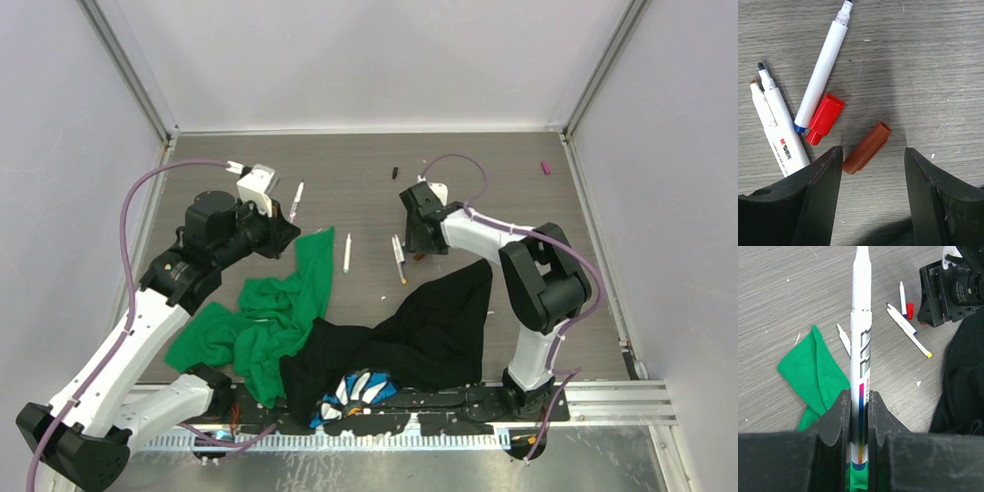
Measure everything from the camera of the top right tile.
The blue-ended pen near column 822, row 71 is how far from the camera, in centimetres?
13.1 cm
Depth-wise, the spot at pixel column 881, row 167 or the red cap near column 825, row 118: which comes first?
The red cap near column 825, row 118
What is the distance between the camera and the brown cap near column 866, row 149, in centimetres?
14.6 cm
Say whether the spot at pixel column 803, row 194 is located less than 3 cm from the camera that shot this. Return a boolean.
False
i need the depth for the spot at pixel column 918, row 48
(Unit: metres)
0.131 m
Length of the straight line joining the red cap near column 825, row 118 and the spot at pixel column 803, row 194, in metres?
0.069 m
